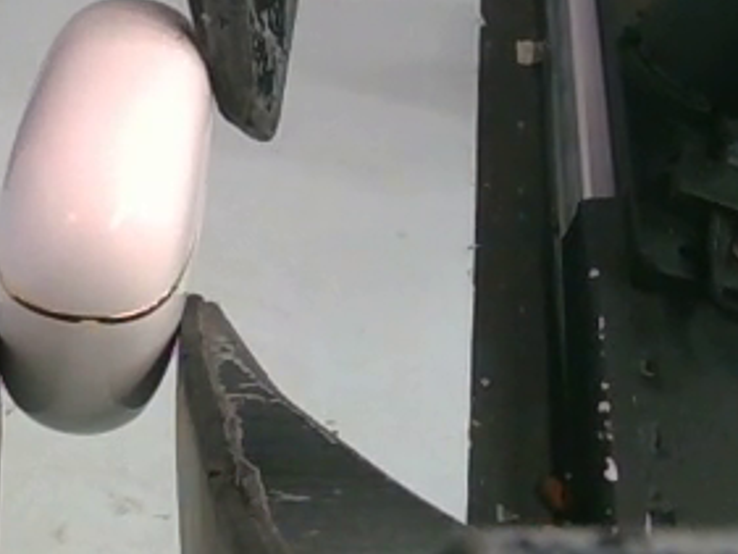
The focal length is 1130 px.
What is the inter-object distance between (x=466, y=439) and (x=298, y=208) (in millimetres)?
85

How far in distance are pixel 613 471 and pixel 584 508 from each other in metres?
0.012

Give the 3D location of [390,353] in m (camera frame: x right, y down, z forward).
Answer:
(0.004, 0.020, 0.317)

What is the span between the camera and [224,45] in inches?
5.28

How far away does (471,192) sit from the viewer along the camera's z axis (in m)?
0.366

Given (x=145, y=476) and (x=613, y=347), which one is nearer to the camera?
(x=145, y=476)

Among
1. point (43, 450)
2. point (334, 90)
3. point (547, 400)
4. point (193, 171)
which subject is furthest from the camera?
point (334, 90)

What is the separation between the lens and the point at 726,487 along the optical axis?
0.312 metres

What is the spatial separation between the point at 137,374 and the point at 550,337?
23.6cm

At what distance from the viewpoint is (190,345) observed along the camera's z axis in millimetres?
126

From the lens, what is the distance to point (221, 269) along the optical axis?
0.320m

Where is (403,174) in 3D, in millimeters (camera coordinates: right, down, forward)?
(9, -32, 364)

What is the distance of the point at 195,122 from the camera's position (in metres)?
0.130

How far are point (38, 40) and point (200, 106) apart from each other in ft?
0.833

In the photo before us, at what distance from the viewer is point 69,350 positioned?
0.121 meters

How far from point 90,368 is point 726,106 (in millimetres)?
306

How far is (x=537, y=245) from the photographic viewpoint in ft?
1.217

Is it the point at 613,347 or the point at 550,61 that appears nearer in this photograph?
the point at 613,347

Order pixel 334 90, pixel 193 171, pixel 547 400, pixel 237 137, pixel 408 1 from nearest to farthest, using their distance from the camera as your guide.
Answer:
pixel 193 171, pixel 547 400, pixel 237 137, pixel 334 90, pixel 408 1

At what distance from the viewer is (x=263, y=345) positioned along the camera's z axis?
0.307m

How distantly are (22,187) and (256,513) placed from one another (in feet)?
0.179

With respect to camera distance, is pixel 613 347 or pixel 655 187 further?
pixel 655 187

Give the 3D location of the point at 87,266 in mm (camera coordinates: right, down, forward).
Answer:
(-30, -1, 116)
